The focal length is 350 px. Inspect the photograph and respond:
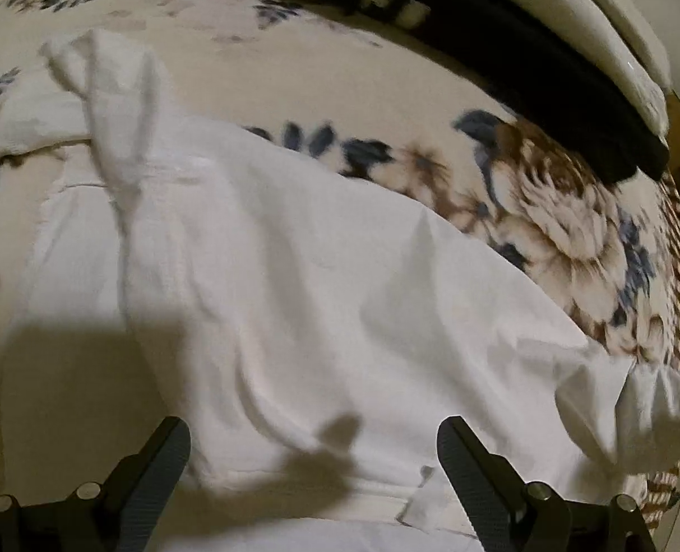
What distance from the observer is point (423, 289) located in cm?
16.4

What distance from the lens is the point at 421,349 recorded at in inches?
6.14

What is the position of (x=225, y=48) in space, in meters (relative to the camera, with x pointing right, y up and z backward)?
(-0.072, 0.157, -0.183)

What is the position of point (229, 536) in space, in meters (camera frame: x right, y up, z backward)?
(-0.049, -0.117, -0.115)

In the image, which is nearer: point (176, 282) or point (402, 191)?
point (176, 282)

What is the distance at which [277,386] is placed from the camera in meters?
0.14

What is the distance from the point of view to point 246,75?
0.594 ft

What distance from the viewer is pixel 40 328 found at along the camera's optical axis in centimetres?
11.3

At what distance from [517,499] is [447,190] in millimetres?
176

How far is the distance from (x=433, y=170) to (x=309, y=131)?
0.08 m

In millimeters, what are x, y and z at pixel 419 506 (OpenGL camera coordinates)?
(42, -112, -137)

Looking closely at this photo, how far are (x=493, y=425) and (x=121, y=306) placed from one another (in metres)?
0.20

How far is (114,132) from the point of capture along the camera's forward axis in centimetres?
14.0

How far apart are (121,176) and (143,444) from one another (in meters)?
0.13

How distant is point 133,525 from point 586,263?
317mm

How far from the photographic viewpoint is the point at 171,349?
0.13 meters

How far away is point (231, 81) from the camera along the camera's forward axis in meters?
0.18

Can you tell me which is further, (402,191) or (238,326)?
(402,191)

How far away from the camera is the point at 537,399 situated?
167 millimetres

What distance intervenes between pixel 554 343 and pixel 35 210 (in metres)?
0.31

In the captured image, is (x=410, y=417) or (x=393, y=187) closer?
(x=410, y=417)
